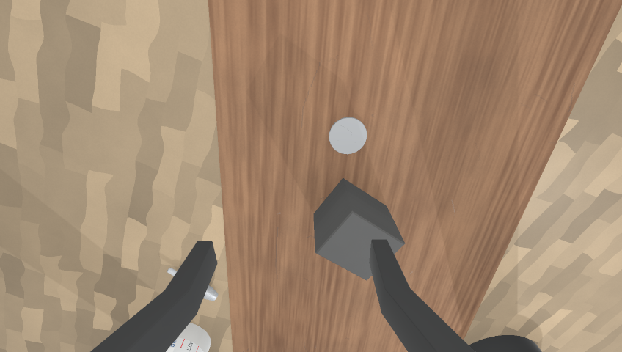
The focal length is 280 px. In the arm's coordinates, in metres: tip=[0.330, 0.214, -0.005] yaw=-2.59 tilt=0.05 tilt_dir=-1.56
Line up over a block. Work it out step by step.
Block: pixel (353, 228)
Going straight down, the gripper lands at: (297, 175)
Error right in the picture ≈ 0.032 m
Error up in the picture ≈ -0.013 m
Picture right, in the arm's axes = (cos(yaw), sin(yaw)) = (cos(-2.59), sin(-2.59)) = (-0.852, -0.524)
Picture up, in the arm's axes = (-sin(yaw), cos(yaw)) = (0.524, -0.852)
Move = error right * picture right + error up * picture up = 0.032 * (-0.852, -0.524) + (-0.013) * (0.524, -0.852) = (-0.034, -0.006) m
Target = tip + move = (0.330, 0.214) + (-0.034, -0.006) = (0.296, 0.208) m
Distance to move = sqrt((-0.034)^2 + (-0.006)^2) = 0.035 m
Lined up to begin with (within 0.02 m)? 0.035 >= 0.02, so no
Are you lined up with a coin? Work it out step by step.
Coin: pixel (348, 135)
Going straight down, the gripper lands at: (297, 175)
Error right in the picture ≈ 0.033 m
Error up in the picture ≈ 0.028 m
Picture right, in the arm's axes = (cos(yaw), sin(yaw)) = (cos(-2.59), sin(-2.59)) = (-0.852, -0.524)
Picture up, in the arm's axes = (-sin(yaw), cos(yaw)) = (0.524, -0.852)
Move = error right * picture right + error up * picture up = 0.033 * (-0.852, -0.524) + 0.028 * (0.524, -0.852) = (-0.013, -0.041) m
Target = tip + move = (0.330, 0.214) + (-0.013, -0.041) = (0.317, 0.173) m
Distance to move = sqrt((-0.013)^2 + (-0.041)^2) = 0.043 m
Lined up (within 0.02 m)? 0.043 >= 0.02, so no
